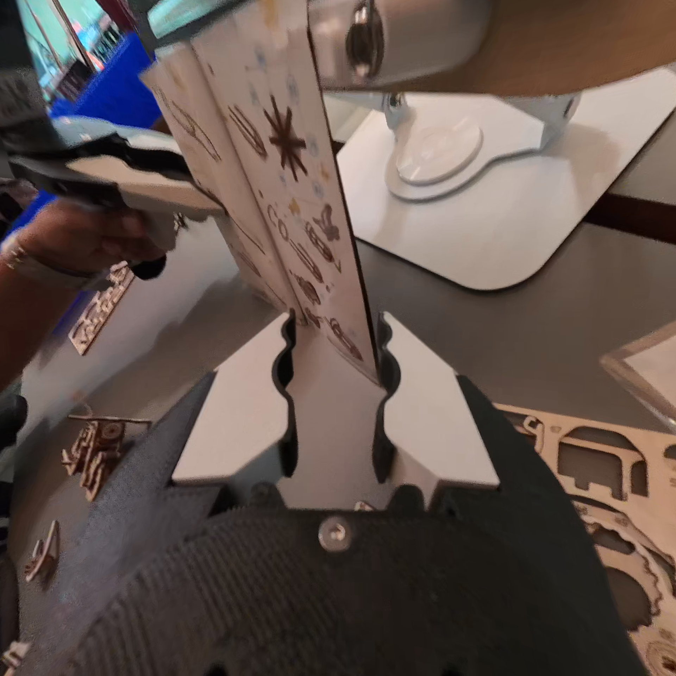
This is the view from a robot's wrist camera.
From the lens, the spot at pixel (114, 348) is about 0.386 meters away.
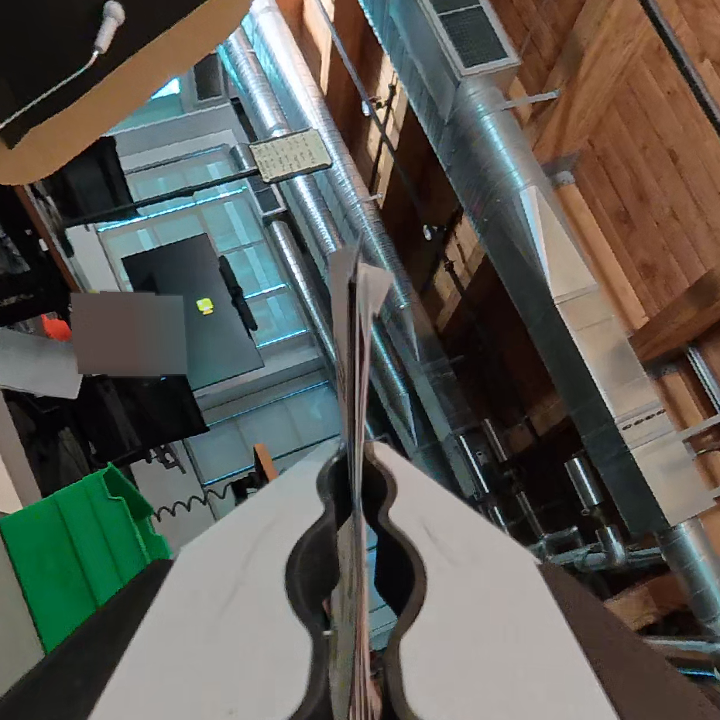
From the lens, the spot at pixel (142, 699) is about 0.066 meters away.
